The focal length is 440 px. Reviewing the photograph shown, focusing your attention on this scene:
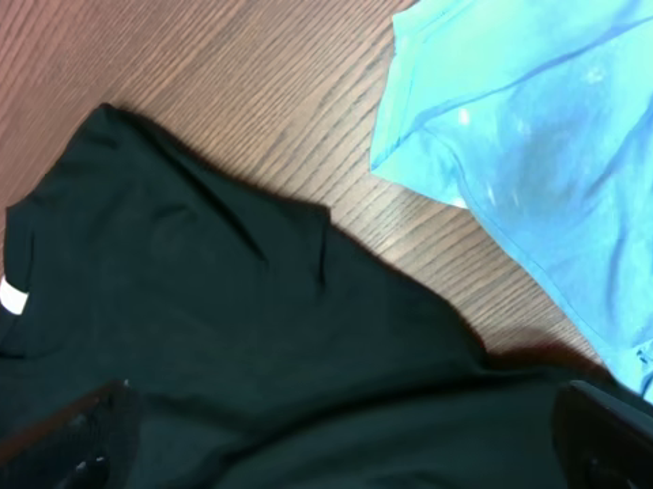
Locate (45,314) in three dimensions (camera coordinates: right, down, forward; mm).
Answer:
(-281, 70, 452)

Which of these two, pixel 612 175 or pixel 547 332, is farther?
pixel 547 332

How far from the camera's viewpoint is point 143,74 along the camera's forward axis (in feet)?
1.20

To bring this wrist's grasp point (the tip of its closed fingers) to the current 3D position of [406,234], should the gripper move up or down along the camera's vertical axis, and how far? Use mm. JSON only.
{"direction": "up", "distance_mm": 42}

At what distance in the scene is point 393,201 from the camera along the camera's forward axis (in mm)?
334

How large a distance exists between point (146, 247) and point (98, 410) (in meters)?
0.34

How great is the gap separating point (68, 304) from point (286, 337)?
0.23 m

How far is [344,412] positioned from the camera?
0.38 metres

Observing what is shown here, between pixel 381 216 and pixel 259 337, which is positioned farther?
pixel 259 337

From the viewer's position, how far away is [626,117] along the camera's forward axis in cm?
26.8

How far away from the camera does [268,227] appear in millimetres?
365

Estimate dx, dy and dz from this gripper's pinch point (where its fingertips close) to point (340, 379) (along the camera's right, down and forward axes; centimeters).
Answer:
(0.9, 8.2, 28.6)

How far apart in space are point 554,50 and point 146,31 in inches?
12.01

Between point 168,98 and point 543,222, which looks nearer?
point 543,222

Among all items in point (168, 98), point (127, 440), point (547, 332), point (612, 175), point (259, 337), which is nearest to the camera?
point (127, 440)

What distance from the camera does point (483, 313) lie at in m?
0.33

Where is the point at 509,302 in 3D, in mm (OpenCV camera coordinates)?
(138, 44, 327)

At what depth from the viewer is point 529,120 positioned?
28.9 cm

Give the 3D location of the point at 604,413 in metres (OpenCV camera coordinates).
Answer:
(0.049, 0.030, 0.075)

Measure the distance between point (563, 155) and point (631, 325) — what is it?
129 millimetres

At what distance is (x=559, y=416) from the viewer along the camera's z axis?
0.09 metres

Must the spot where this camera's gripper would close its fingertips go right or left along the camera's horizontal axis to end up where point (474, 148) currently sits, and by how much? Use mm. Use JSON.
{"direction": "right", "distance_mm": 100}

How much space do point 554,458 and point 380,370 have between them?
0.493 feet

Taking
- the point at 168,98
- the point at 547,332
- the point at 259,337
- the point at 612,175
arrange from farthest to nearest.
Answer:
the point at 259,337
the point at 168,98
the point at 547,332
the point at 612,175

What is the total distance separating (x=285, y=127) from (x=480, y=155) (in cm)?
14.8

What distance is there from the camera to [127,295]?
418 mm

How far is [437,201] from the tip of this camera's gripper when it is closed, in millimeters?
252
